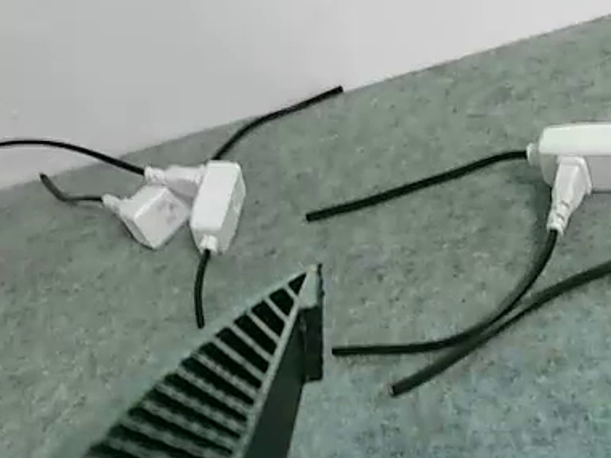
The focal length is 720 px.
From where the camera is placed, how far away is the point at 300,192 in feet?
1.435

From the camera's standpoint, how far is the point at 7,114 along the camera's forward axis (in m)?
0.547

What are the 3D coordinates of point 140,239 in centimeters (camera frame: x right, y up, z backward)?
(-10.0, -0.6, -45.2)

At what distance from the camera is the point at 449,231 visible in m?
0.363

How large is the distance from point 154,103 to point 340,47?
0.144m

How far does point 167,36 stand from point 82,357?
0.730 feet

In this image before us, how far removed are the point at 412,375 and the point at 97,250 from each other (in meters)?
0.249

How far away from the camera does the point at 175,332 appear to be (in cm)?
38.8

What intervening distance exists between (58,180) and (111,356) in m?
0.221

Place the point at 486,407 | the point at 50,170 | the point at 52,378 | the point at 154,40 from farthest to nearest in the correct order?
the point at 50,170 → the point at 154,40 → the point at 52,378 → the point at 486,407

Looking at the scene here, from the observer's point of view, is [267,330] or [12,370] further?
[12,370]

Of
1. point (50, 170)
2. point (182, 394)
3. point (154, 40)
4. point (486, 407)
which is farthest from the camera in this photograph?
point (50, 170)

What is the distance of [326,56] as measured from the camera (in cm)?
49.6

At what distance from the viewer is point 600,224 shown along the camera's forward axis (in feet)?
1.075

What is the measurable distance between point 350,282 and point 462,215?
0.067m

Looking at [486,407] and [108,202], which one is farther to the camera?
[108,202]

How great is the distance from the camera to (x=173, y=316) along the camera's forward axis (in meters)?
0.398

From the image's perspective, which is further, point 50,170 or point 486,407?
point 50,170

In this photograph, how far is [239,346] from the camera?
110mm

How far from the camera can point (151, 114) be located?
0.538 meters

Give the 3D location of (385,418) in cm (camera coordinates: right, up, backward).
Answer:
(3.3, -7.7, -29.9)

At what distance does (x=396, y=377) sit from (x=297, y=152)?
0.658ft

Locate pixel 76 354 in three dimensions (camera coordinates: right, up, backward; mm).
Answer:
(-123, -67, -407)
